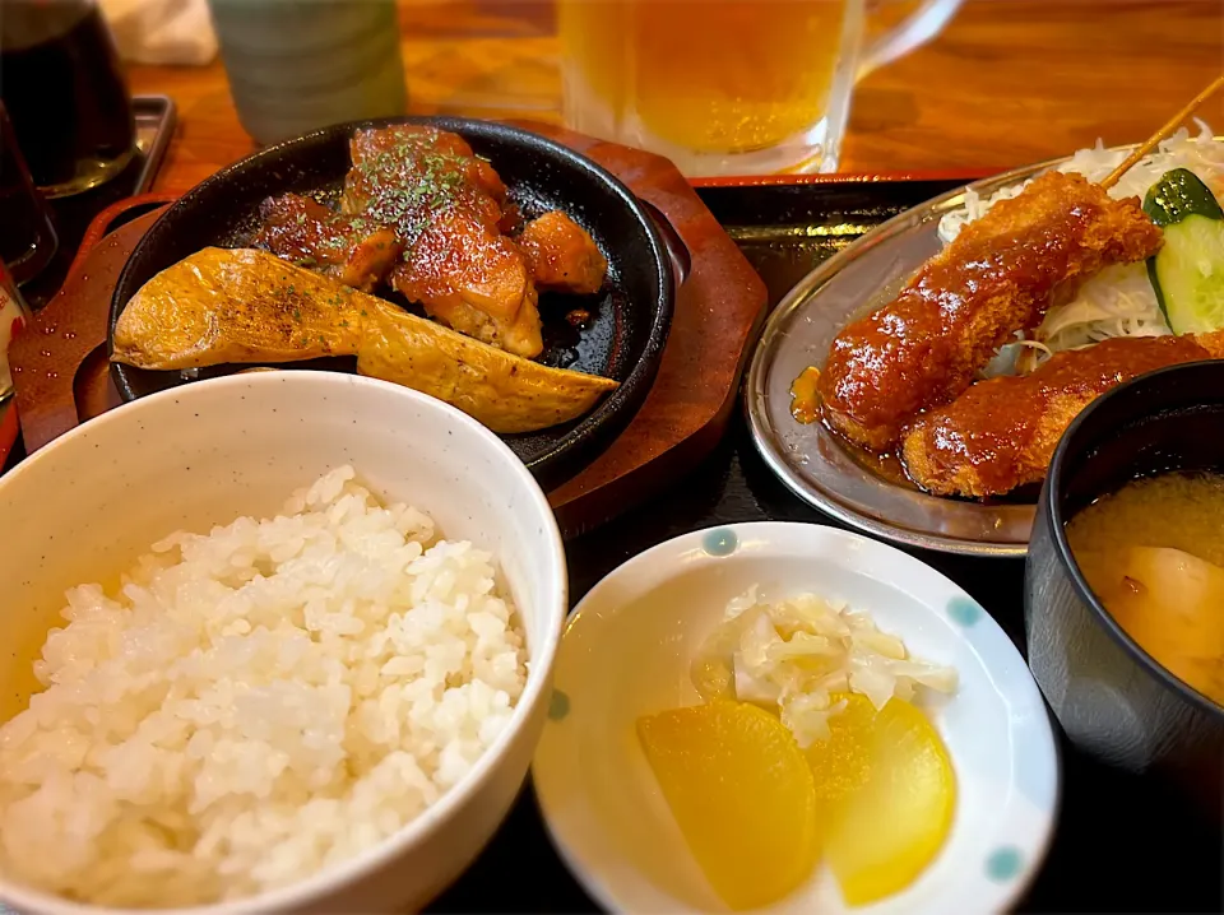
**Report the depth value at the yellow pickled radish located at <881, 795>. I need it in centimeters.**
Approximately 28.8cm

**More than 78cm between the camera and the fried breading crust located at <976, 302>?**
No

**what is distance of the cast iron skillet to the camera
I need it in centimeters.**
Approximately 42.2cm

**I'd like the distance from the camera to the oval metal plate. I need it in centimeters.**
Approximately 35.7cm

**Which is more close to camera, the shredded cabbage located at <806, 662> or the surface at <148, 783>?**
The surface at <148, 783>

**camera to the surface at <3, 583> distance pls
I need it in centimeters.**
Approximately 28.0cm

